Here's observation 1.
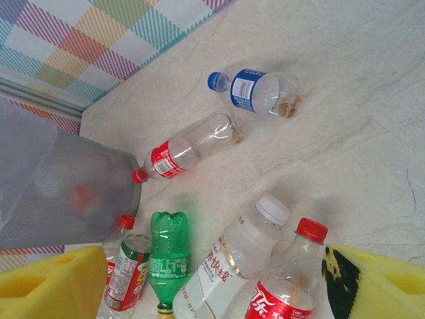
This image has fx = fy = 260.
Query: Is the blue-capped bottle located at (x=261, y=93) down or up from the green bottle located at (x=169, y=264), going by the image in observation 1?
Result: up
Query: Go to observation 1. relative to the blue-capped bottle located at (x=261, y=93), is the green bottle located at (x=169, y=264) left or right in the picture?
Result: left
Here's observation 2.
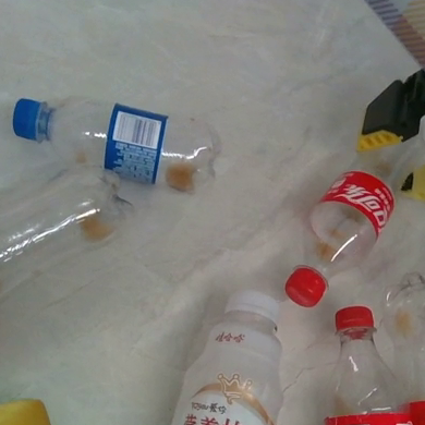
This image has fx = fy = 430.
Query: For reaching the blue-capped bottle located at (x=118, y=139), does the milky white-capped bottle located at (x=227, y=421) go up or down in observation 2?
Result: up
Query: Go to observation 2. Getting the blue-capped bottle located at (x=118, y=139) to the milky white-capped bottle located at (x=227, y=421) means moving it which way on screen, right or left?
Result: right
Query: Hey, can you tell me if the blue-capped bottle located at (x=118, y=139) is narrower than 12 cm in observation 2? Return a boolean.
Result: True
